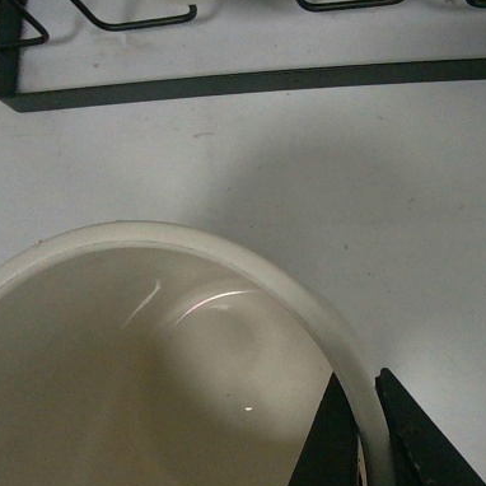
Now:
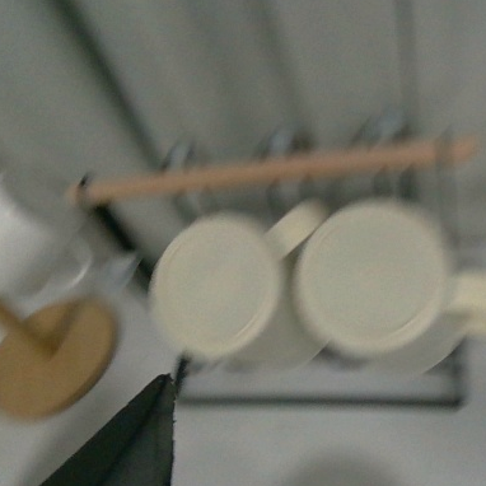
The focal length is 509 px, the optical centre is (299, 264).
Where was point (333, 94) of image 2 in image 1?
out of view
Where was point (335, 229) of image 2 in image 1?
out of view
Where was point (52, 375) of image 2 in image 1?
out of view
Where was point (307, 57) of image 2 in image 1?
out of view
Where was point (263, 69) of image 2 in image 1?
out of view
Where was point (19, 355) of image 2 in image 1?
out of view
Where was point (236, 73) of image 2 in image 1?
out of view
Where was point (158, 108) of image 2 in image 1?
out of view
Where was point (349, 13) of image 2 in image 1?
out of view
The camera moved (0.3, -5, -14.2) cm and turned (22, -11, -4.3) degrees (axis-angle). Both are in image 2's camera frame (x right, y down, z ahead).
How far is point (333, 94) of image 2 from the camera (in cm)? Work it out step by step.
Match in image 1: out of view, so can't triangulate
Depth ≈ 30.2 cm
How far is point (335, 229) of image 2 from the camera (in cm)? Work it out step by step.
Match in image 1: out of view, so can't triangulate
Depth ≈ 24.8 cm
